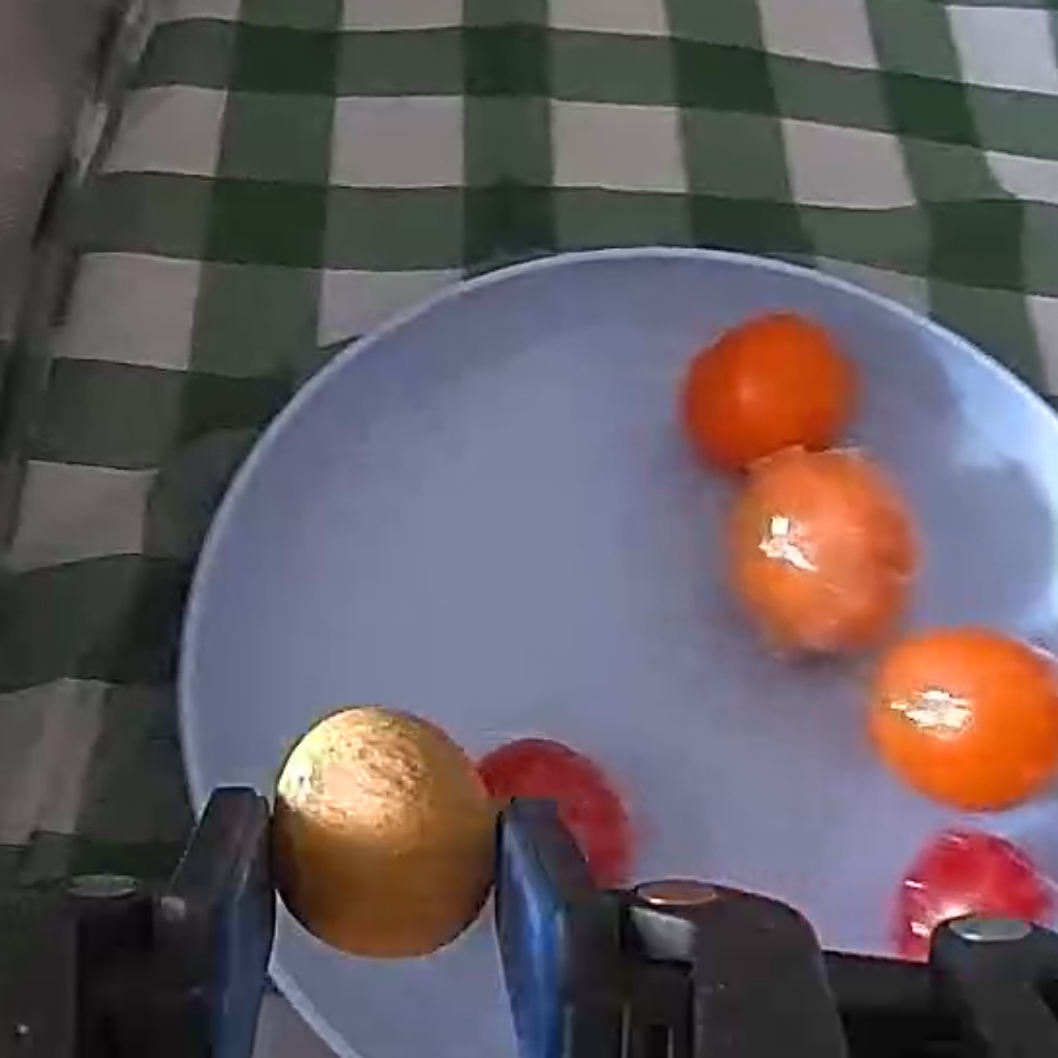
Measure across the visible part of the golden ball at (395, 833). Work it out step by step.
Actual size ≈ 2.1 cm
Edge pixels: (276, 833), (494, 833)
Apparent size = 494 − 276 = 218 px
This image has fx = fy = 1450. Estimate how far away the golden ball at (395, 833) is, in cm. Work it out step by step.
Distance from the camera = focal length × actual size ÷ apparent size = 1450 × 2.1 ÷ 218 = 14.0 cm
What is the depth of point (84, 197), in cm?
33.5
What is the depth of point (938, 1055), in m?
0.092
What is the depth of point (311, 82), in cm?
36.3
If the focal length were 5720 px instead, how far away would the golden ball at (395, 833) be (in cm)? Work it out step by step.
Distance from the camera = focal length × actual size ÷ apparent size = 5720 × 2.1 ÷ 218 = 55.1 cm
